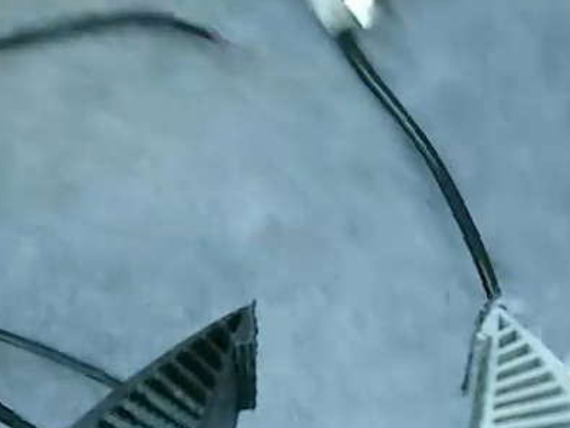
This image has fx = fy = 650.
Pixel (13,85): more than 500mm from the lens or not?
Answer: No.
Judging by depth only, is pixel (32,40) nearer to the viewer than pixel (381,165)?
Answer: No.
Camera distance of pixel (521,88)? (Unit: millimetres)
Answer: Approximately 192mm.
